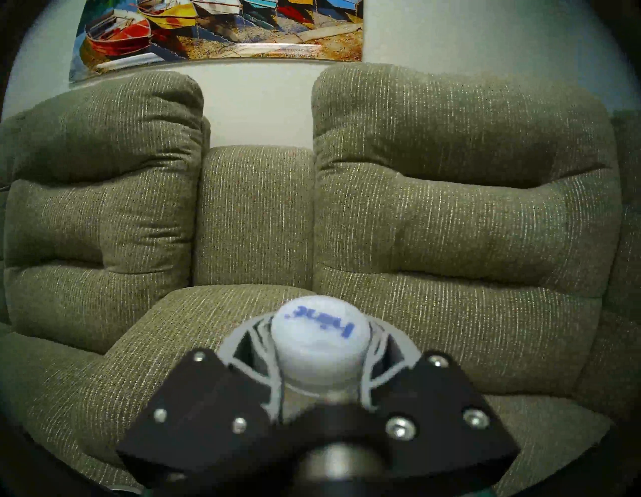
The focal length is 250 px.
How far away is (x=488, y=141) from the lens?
0.423 metres

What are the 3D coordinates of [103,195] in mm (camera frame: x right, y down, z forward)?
(-472, -114, 459)

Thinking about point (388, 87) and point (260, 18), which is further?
point (260, 18)

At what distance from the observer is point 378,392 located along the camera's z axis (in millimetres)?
70

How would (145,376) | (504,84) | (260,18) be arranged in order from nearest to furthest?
(145,376)
(504,84)
(260,18)

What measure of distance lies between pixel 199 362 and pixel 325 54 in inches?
39.16

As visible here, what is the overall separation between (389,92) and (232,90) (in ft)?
1.984

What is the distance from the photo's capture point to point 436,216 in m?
0.445

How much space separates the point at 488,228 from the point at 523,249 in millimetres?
73

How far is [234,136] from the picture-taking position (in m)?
0.830

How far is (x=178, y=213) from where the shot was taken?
1.680 ft

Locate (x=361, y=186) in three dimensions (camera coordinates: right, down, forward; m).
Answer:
(0.081, -0.123, 0.480)

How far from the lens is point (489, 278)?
44.6 cm

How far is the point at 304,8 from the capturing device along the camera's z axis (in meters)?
0.709

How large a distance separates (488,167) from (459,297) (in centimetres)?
26.2

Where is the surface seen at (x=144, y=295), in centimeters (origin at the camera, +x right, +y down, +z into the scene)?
(-35.8, 9.7, 46.0)

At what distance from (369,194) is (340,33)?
2.301ft

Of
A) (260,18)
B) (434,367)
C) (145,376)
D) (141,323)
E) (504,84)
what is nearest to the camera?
(434,367)

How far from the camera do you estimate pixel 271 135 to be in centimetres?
83.6

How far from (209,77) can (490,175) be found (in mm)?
919

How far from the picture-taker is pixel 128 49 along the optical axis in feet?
2.262

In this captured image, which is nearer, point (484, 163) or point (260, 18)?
point (484, 163)

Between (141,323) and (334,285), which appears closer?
(141,323)
